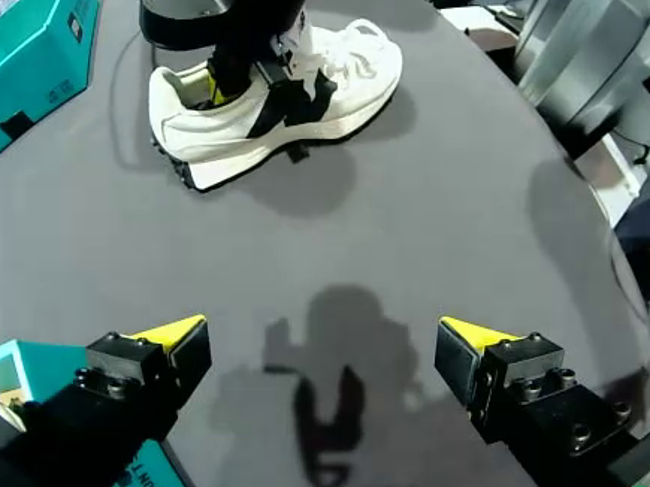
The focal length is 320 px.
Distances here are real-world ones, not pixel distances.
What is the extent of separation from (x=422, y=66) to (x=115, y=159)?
1.405 ft

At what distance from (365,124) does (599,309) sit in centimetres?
38.8

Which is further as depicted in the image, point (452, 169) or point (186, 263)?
point (452, 169)

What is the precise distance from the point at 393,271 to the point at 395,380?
0.105 meters

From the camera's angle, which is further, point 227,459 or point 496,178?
point 496,178

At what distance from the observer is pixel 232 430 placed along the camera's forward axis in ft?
0.822

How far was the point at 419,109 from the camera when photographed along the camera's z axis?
1.159 feet

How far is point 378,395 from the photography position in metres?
0.266

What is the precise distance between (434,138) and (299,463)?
378 millimetres

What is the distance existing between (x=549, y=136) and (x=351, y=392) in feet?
1.384

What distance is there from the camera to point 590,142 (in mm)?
627

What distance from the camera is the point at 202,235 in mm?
302

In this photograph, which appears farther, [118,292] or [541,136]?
[541,136]

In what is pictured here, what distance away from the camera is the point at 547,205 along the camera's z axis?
323mm

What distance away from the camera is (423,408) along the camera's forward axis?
0.261 metres

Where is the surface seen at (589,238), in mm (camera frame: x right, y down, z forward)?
(350, 5, 313)

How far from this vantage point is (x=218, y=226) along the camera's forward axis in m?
0.305

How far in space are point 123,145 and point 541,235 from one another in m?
0.526

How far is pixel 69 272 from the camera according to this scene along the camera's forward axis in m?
0.281

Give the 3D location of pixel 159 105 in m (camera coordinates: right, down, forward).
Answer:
(-0.148, -0.117, 0.232)

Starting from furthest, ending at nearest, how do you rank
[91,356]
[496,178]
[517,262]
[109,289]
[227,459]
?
[496,178] > [517,262] > [109,289] > [227,459] > [91,356]

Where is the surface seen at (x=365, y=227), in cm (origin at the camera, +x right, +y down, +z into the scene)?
(3.9, -1.5, 31.0)

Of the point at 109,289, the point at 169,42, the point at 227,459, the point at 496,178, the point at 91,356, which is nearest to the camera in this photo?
the point at 91,356
